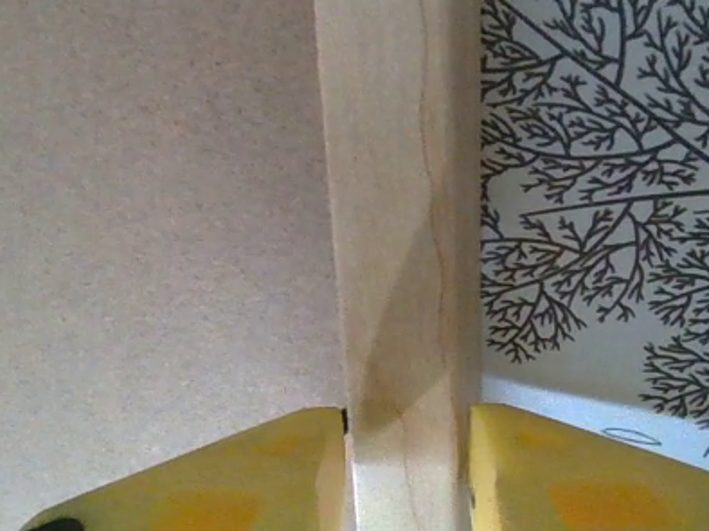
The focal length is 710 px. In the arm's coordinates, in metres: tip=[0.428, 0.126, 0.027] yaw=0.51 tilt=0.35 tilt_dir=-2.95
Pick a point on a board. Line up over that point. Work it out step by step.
Board: at (67, 99)
Where the gripper would land: (407, 433)
Gap right in the image ≈ -0.059 m
Gap up in the image ≈ 0.040 m
Image right, in the arm's axes = (cos(yaw), sin(yaw)) = (cos(0.51), sin(0.51)) = (0.873, 0.488)
Image up, in the arm's axes = (-sin(yaw), cos(yaw)) = (-0.488, 0.873)
Move = gap right * image right + gap up * image up = -0.059 * (0.873, 0.488) + 0.040 * (-0.488, 0.873) = (-0.071, 0.006) m
Target = tip + move = (0.428, 0.126) + (-0.071, 0.006) = (0.357, 0.132) m
Length of the move = sqrt((-0.071)^2 + 0.006^2) = 0.071 m
Lined up before moving (within 0.02 m)? 0.071 >= 0.02, so no
